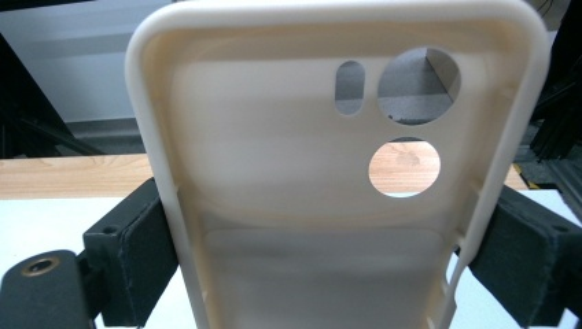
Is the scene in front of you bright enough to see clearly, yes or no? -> Yes
Depth of the cream phone case located at [330, 170] from the viewer? -> 0.072 m.
Please give distance of the cream phone case located at [330, 170] from the surface at [279, 82]. -> 0.024 m.
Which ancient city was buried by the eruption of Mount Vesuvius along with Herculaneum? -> Pompeii
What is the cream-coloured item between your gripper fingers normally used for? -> It is a case that protects a phone from knocks and scratches.
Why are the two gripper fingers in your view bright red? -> They aren't red; they're black.
Can you tell how far the surface at [279, 82] is from the camera? -> 0.062 m.
